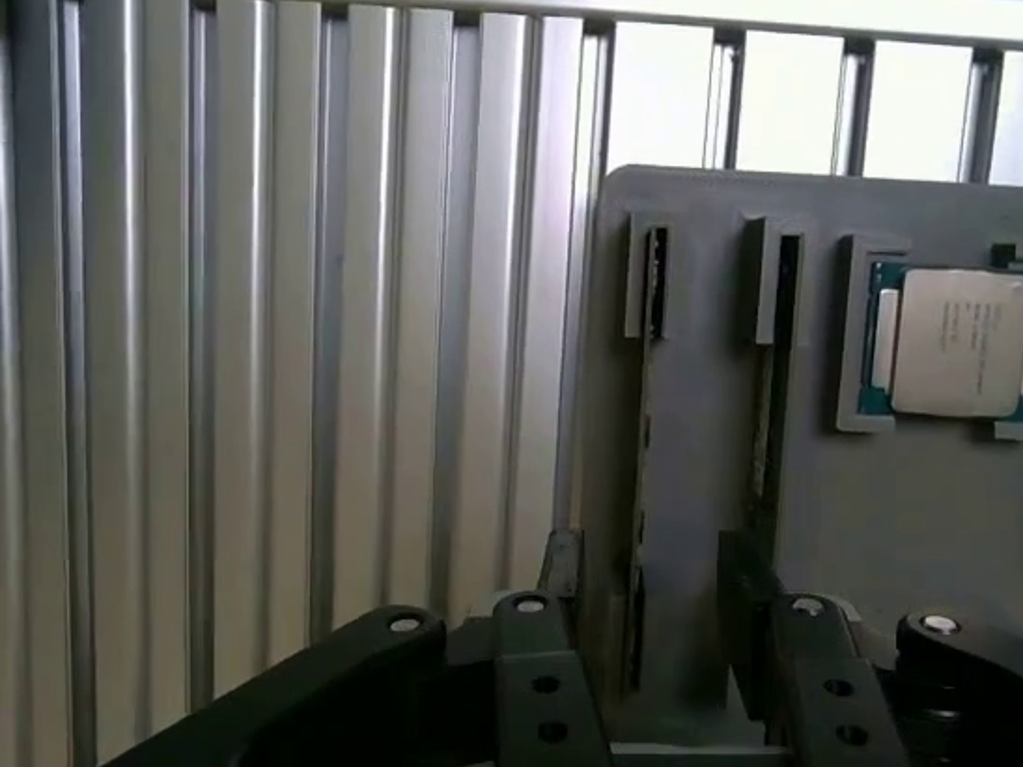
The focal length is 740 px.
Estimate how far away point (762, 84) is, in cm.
22.4
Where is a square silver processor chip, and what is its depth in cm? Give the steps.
Pixel: (964, 318)
Endpoints: (954, 417), (969, 271)
Size in pixels = √((969 − 954)² + (417 − 271)²) = 147 px
Actual size ≈ 4.3 cm
Depth = focal length × actual size / size in pixels = 740 × 4.3 / 147 = 21.6 cm
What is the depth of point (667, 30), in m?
0.22
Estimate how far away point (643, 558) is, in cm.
23.1
